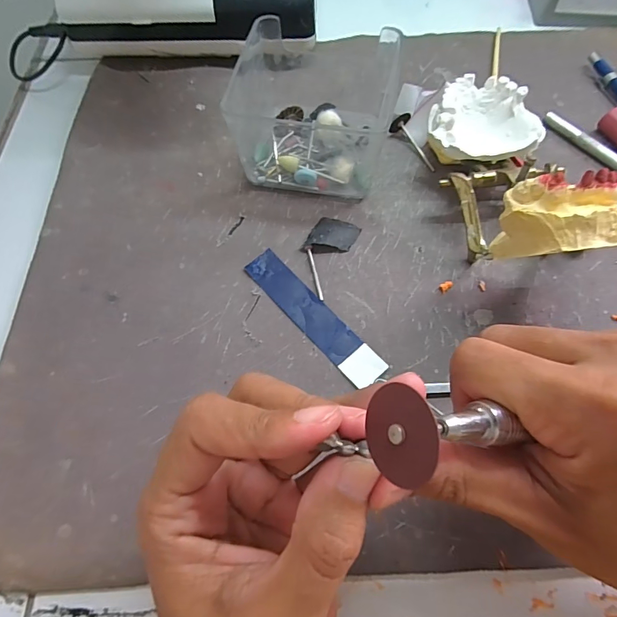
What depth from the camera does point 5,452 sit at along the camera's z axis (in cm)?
20.6

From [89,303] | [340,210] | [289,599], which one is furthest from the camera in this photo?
[340,210]

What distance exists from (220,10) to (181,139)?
0.099 meters

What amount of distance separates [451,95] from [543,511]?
244 mm

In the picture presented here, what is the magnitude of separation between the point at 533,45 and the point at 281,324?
1.078 ft

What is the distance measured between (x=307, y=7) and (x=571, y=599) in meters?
0.388

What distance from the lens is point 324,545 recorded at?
0.366ft

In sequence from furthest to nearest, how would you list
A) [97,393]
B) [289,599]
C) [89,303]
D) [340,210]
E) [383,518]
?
[340,210] > [89,303] > [97,393] > [383,518] > [289,599]

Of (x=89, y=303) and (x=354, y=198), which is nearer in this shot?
(x=89, y=303)

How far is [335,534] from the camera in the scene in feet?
0.370

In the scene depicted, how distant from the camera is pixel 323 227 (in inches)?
10.36

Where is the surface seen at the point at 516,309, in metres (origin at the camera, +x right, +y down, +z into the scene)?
(0.122, 0.000, 0.240)

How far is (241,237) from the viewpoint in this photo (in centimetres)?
26.5

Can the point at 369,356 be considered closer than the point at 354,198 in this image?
Yes

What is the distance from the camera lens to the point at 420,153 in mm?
294

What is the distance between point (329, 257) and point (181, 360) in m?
0.108

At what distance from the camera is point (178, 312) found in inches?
9.56

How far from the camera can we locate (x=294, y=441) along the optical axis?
11.4 cm

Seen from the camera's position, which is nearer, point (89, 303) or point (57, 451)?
point (57, 451)

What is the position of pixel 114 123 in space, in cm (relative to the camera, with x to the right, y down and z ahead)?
(-14.8, -14.1, 31.2)

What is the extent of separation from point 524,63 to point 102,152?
1.122ft

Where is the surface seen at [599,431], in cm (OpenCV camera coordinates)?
(7.6, 3.2, 10.7)

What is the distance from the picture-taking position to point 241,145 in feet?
0.847
